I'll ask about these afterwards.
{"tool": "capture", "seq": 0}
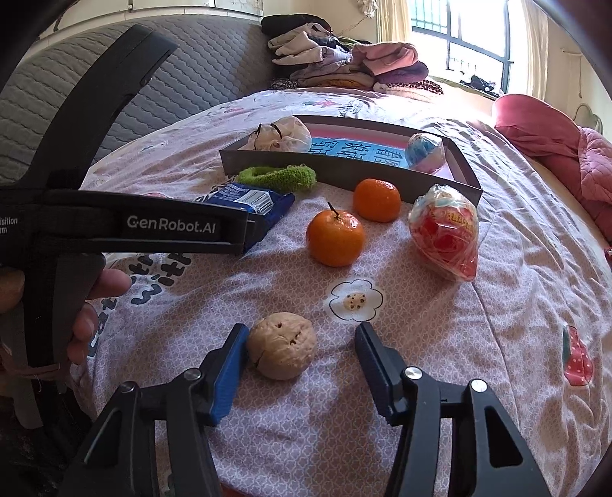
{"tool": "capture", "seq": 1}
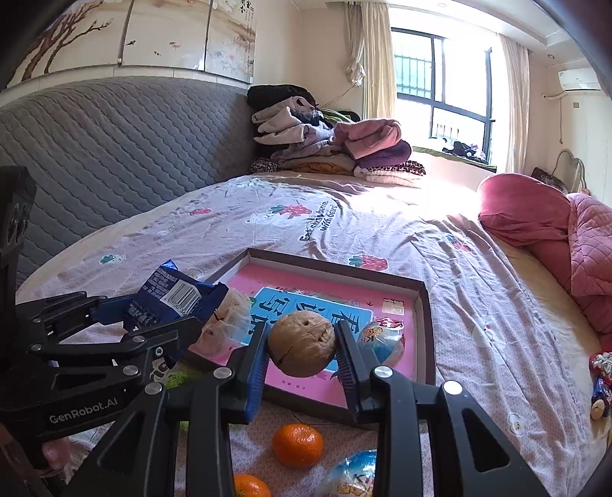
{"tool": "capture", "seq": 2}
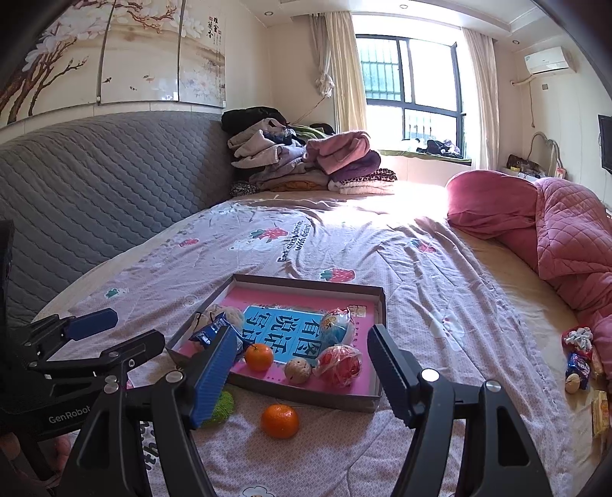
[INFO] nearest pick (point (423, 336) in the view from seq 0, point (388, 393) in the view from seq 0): Point (388, 393) in the view from seq 0.
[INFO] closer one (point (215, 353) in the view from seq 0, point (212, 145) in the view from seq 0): Point (215, 353) in the view from seq 0.
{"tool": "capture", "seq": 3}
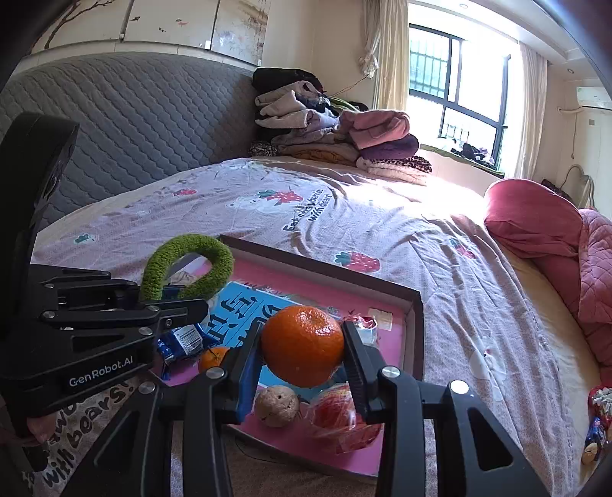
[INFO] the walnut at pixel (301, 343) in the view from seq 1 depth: 0.097m.
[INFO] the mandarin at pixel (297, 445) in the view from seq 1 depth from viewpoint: 0.139m.
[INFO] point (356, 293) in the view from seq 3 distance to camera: 0.299m.
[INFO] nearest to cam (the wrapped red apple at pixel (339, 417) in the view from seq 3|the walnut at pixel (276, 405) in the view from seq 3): The wrapped red apple.
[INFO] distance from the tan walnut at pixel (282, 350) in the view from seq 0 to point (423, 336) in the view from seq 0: 0.078m.
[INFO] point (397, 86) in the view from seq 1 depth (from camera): 2.357m.
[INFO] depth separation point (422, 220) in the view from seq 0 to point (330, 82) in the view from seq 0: 0.869m.
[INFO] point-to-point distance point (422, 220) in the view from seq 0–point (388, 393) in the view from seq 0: 0.107m.
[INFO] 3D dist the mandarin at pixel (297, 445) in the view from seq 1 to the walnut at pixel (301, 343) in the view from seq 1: 0.109m.
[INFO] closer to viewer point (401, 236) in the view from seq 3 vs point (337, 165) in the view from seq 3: Point (401, 236) in the view from seq 3.
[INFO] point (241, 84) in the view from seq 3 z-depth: 1.008m.
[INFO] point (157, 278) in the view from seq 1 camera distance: 0.150m.
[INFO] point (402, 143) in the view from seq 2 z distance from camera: 2.543m.
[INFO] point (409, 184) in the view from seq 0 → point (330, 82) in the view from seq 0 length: 1.244m.
